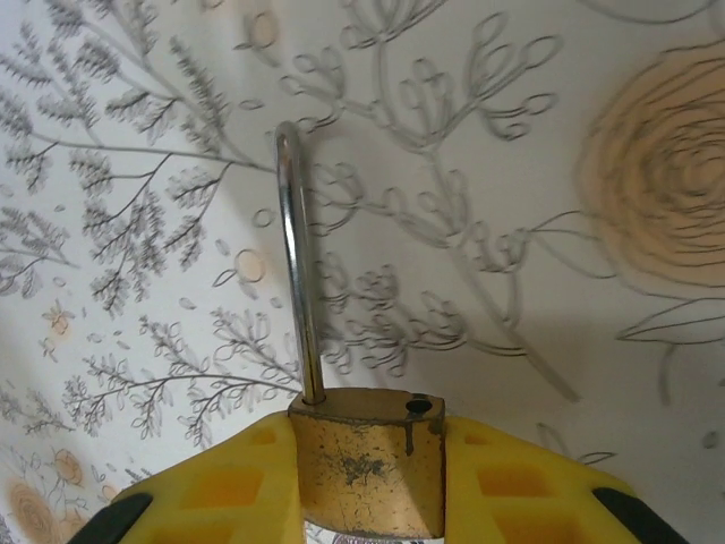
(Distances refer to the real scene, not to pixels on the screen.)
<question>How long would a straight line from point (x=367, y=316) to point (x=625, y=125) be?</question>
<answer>Estimated: 63 mm.</answer>
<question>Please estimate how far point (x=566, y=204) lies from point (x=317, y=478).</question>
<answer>About 67 mm, straight-line.</answer>
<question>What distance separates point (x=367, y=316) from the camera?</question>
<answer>102 mm, roughly.</answer>
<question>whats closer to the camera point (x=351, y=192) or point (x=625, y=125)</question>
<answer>That's point (x=625, y=125).</answer>
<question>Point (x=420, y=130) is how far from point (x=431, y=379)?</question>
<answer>My estimate is 53 mm.</answer>
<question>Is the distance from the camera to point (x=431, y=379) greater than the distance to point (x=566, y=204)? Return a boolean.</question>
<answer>true</answer>
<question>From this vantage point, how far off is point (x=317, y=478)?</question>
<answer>81 mm.</answer>
